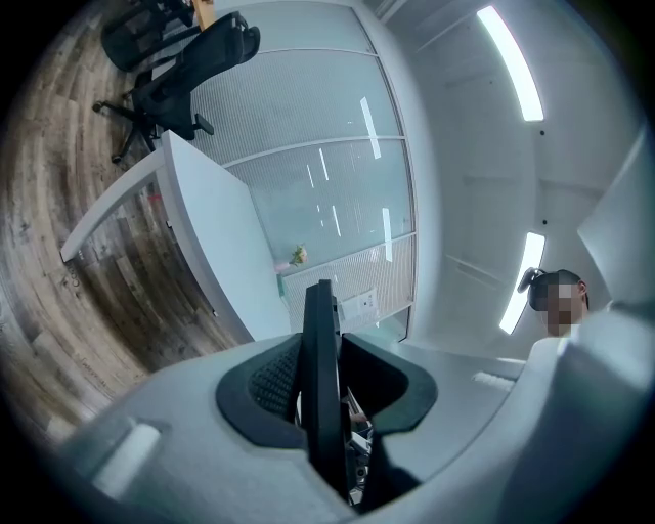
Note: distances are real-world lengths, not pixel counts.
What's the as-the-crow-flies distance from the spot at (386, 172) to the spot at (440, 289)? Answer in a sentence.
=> In the real scene, the spot at (386, 172) and the spot at (440, 289) are separated by 215 cm, point to point.
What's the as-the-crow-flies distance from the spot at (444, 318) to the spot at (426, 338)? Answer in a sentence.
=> In the real scene, the spot at (444, 318) and the spot at (426, 338) are separated by 66 cm, point to point.
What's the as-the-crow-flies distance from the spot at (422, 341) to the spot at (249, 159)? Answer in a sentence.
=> In the real scene, the spot at (422, 341) and the spot at (249, 159) are separated by 405 cm, point to point.
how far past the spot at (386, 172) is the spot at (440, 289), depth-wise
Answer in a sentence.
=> Depth-wise, the spot at (440, 289) exceeds the spot at (386, 172) by 91 cm.
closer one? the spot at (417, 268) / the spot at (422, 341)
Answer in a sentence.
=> In the comparison between the spot at (417, 268) and the spot at (422, 341), the closer to the camera is the spot at (417, 268).
